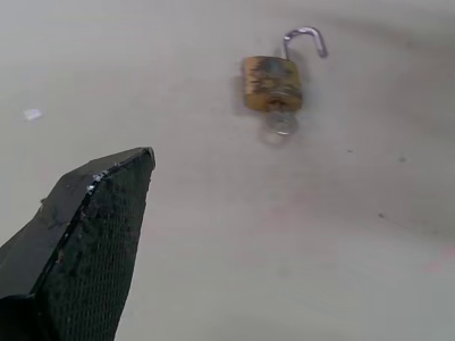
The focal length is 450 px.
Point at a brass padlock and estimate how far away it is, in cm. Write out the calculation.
Pixel: (271, 90)
Opposite edges: (245, 59), (301, 83)
Size in pixels = sqrt((301 - 245)^2 + (83 - 59)^2) = 61 px
True size: about 2.5 cm
Depth = focal length * true size / size in pixels = 450 * 2.5 / 61 = 18.4 cm
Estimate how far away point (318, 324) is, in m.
0.113
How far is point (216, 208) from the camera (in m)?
0.134
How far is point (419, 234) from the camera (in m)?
0.136
